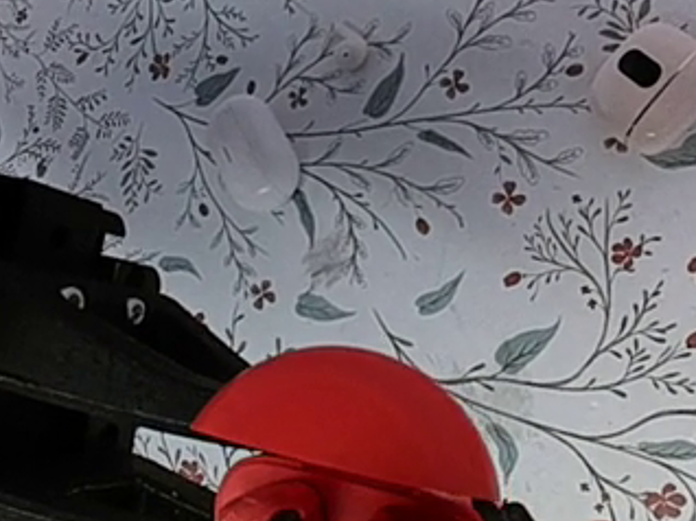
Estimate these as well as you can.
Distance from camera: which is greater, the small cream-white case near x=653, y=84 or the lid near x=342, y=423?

The small cream-white case.

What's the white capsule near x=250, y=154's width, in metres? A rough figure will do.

~0.04 m.

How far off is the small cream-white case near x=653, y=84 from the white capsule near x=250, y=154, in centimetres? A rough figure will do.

~19 cm.

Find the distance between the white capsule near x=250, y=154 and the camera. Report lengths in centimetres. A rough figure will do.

~36 cm.

